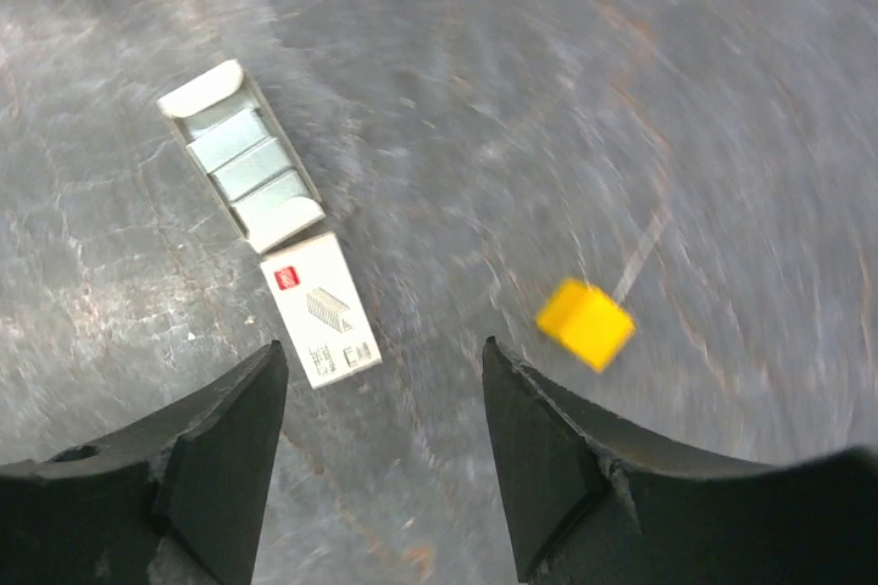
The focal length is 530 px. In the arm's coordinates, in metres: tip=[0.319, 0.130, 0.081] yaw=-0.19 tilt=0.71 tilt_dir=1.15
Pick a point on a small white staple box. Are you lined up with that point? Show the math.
Small white staple box: pixel (306, 268)
Spot straight below the gripper: (355, 307)
Error right in the picture ≈ -0.019 m
Error up in the picture ≈ 0.017 m
Picture right, in the arm's axes = (cos(yaw), sin(yaw)) = (cos(-0.19), sin(-0.19)) = (0.982, -0.189)
Picture up, in the arm's axes = (-sin(yaw), cos(yaw)) = (0.189, 0.982)
Move = error right · picture right + error up · picture up = -0.019 · (0.982, -0.189) + 0.017 · (0.189, 0.982) = (-0.015, 0.020) m
Goal = tip + move = (0.319, 0.130) + (-0.015, 0.020) = (0.304, 0.150) m
Distance to move = √((-0.015)² + 0.020²) = 0.025 m
Lined up (within 0.02 m)? 0.025 ≥ 0.02, so no
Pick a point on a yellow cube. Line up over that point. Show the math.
Yellow cube: pixel (583, 319)
Spot straight below the gripper: (355, 307)
Error right in the picture ≈ 0.092 m
Error up in the picture ≈ -0.007 m
Picture right, in the arm's axes = (cos(yaw), sin(yaw)) = (cos(-0.19), sin(-0.19)) = (0.982, -0.189)
Picture up, in the arm's axes = (-sin(yaw), cos(yaw)) = (0.189, 0.982)
Move = error right · picture right + error up · picture up = 0.092 · (0.982, -0.189) + (-0.007) · (0.189, 0.982) = (0.089, -0.024) m
Goal = tip + move = (0.319, 0.130) + (0.089, -0.024) = (0.408, 0.106) m
Distance to move = √(0.089² + (-0.024)²) = 0.092 m
Lined up already (within 0.02 m)? 0.092 ≥ 0.02, so no
